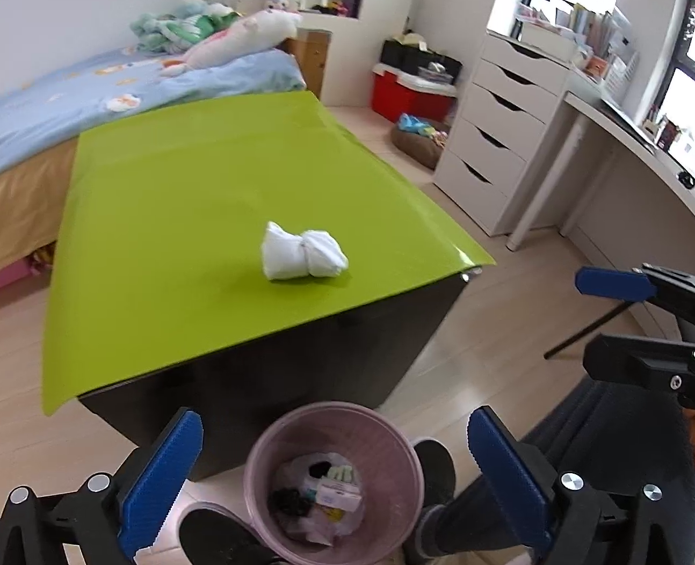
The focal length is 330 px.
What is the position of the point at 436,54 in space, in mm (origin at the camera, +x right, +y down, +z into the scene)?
(503, -1295, 1487)

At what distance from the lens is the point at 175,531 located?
0.379 meters

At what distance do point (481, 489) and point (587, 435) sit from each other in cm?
14.7

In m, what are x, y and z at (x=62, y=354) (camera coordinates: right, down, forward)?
(-0.231, 0.050, 0.189)

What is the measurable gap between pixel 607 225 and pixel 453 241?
1303 mm

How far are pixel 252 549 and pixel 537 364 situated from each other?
79.9 cm

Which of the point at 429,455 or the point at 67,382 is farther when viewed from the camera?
the point at 429,455

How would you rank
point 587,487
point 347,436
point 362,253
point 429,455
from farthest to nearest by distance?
point 429,455
point 347,436
point 362,253
point 587,487

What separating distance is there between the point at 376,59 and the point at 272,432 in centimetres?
201.4

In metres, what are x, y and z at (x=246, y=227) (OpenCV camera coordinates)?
(-0.099, -0.055, 0.314)

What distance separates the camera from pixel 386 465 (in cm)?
41.1

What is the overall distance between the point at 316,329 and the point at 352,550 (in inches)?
12.58

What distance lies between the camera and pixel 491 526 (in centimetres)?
23.7

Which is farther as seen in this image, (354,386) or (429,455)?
(429,455)

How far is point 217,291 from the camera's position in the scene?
0.255 m

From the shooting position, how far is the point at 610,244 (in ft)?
3.722

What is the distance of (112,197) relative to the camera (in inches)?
12.63

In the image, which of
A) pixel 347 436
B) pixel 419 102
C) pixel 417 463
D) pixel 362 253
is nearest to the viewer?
pixel 362 253

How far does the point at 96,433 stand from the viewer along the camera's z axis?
0.449 meters

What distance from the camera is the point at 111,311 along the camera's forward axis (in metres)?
0.221

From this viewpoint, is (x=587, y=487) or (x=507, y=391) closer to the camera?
(x=587, y=487)

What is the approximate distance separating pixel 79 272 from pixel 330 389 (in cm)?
32.3

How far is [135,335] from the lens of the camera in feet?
0.696
